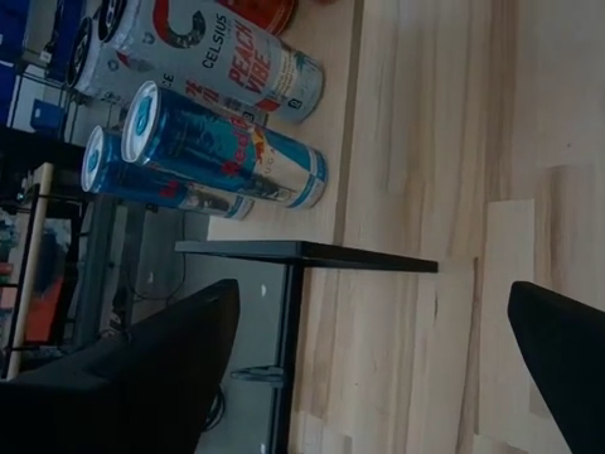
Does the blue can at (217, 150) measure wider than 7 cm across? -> No
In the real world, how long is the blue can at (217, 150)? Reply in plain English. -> The estimated length of the blue can at (217, 150) is 13.8 cm.
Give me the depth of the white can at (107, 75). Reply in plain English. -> Along the camera's viewing axis, the white can at (107, 75) is 28.5 cm out.
